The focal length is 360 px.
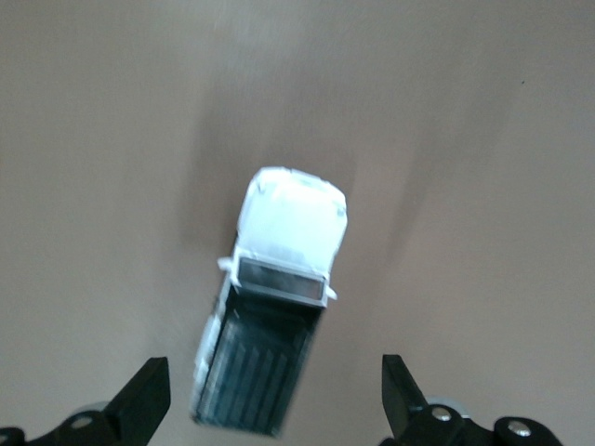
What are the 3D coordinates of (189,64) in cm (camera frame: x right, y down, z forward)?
(-5.5, -8.1, 17.9)

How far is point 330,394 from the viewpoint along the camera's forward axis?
228 mm

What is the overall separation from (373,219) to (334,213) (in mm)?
37

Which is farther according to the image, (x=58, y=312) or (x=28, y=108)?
(x=58, y=312)

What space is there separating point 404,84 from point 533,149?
8.6cm

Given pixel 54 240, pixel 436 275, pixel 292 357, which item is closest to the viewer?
pixel 292 357

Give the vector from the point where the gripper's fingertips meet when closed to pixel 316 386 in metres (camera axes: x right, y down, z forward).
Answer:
(0.020, 0.038, 0.062)

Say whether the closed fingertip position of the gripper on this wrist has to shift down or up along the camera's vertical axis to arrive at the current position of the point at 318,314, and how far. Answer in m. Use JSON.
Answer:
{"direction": "up", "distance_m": 0.022}

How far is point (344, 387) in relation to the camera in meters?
0.228

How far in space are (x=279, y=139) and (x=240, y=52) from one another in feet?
0.154

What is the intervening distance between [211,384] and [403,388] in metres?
0.091

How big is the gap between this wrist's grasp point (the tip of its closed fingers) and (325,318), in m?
0.058

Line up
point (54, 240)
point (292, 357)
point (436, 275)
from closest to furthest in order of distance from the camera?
point (292, 357) < point (54, 240) < point (436, 275)

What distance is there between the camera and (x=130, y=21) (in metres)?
0.172

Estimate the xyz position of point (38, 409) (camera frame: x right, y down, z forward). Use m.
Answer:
(-0.154, 0.107, 0.210)

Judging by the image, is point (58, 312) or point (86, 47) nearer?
point (86, 47)

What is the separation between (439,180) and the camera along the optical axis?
0.204 metres

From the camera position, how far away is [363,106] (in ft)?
0.629

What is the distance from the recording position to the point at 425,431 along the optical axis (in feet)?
0.315

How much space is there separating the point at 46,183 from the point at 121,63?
7.2 centimetres

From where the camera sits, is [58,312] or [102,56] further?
[58,312]

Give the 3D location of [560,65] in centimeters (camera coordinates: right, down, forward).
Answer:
(14.3, -8.9, 19.7)

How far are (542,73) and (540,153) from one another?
4.4 centimetres

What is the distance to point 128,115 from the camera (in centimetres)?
18.1

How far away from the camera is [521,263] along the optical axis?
22.1 centimetres

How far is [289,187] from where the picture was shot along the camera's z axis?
0.174 meters

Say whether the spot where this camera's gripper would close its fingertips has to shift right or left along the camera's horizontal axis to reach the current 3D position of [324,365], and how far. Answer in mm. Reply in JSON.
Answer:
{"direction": "right", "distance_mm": 26}
